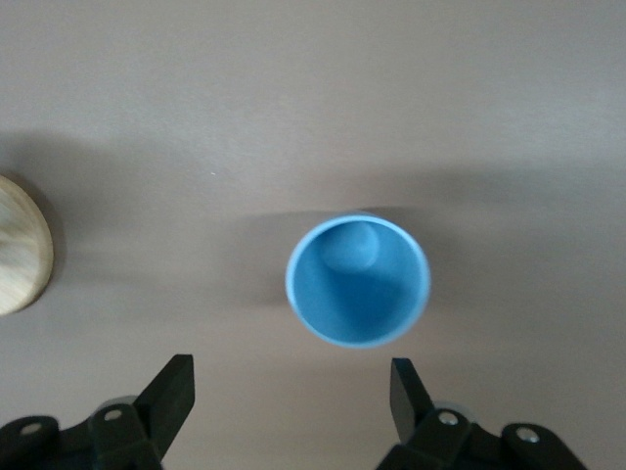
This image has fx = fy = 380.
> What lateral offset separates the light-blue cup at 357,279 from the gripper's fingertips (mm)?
right by 44 mm
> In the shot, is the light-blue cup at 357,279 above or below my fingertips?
above
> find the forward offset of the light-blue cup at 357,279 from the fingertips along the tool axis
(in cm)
14.6 cm
